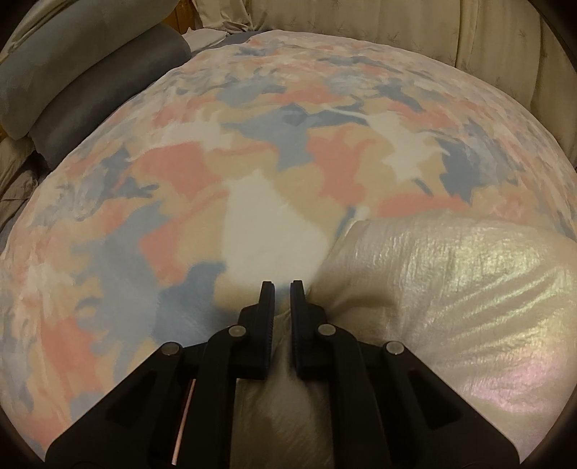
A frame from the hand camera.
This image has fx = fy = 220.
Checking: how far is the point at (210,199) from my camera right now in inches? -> 8.1
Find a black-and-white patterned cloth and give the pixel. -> no black-and-white patterned cloth visible
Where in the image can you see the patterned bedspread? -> (252,162)
